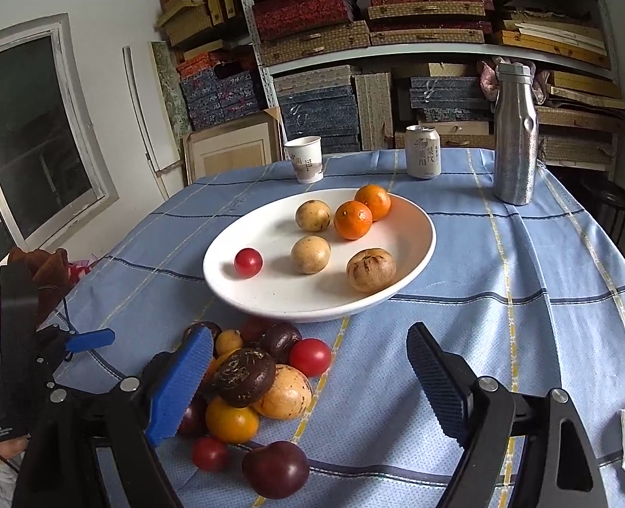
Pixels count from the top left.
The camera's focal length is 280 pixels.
Is the spot at (537, 225) or is the spot at (289, 34) the farther one from the camera?
the spot at (289, 34)
Is the spot at (419, 132) or is the spot at (344, 279) the farther one from the camera?
the spot at (419, 132)
Is the spot at (400, 263) or is the spot at (113, 219) the farther one from the camera?
the spot at (113, 219)
